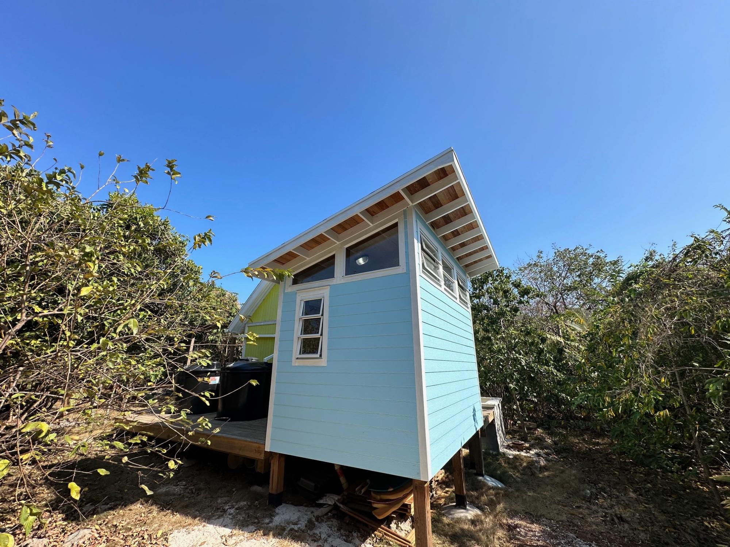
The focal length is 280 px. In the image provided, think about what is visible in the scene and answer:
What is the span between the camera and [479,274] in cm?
794

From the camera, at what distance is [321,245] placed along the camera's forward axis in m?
4.90

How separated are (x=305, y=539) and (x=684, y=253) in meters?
6.93

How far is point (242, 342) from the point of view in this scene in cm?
1100

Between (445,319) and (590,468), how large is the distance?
224 inches

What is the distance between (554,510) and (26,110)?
8.55 m

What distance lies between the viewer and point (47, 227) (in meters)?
2.57

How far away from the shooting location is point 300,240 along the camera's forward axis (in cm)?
465

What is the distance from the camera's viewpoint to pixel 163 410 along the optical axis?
2805 millimetres

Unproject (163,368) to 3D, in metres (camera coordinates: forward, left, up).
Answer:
(2.75, 1.97, -0.93)

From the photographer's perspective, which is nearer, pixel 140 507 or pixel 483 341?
pixel 140 507

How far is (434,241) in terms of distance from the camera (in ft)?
17.0

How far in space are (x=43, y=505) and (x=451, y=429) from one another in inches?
231

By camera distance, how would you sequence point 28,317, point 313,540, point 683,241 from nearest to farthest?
point 28,317
point 313,540
point 683,241

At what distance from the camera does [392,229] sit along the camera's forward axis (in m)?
4.44

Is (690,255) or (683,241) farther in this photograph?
(683,241)

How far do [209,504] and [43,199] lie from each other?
194 inches

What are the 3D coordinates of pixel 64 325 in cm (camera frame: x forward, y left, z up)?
(240, 256, -44)

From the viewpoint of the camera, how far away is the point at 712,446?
4.55 m

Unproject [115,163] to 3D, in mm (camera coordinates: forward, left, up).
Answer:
(2588, 2288, 1013)

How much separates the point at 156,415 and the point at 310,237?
2.95 meters

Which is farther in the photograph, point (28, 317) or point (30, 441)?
point (28, 317)

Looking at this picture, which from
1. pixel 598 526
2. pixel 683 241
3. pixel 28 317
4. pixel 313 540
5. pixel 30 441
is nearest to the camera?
pixel 30 441
